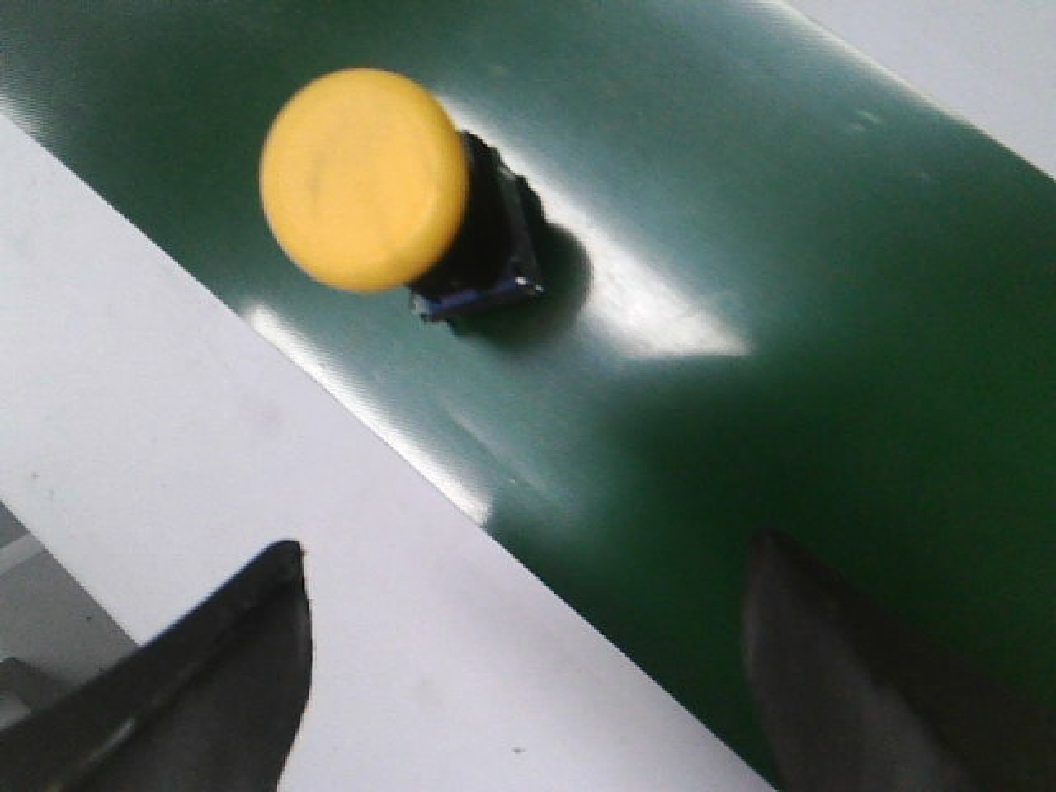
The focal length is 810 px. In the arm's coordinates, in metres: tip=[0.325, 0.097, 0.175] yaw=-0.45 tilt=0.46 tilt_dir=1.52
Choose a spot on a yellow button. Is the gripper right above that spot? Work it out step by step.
Yellow button: at (365, 172)
Going straight down, the gripper lands at: (608, 522)
Gap right in the picture ≈ -0.029 m
Gap up in the picture ≈ 0.068 m
Picture right, in the arm's axes = (cos(yaw), sin(yaw)) = (cos(-0.45), sin(-0.45)) = (0.900, -0.435)
Picture up, in the arm's axes = (-sin(yaw), cos(yaw)) = (0.435, 0.900)
Move = gap right · picture right + gap up · picture up = -0.029 · (0.900, -0.435) + 0.068 · (0.435, 0.900) = (0.003, 0.074) m
New position = tip + move = (0.325, 0.097) + (0.003, 0.074) = (0.328, 0.171) m
Distance to move = √(0.003² + 0.074²) = 0.074 m
Lined up (within 0.02 m)? 0.074 ≥ 0.02, so no
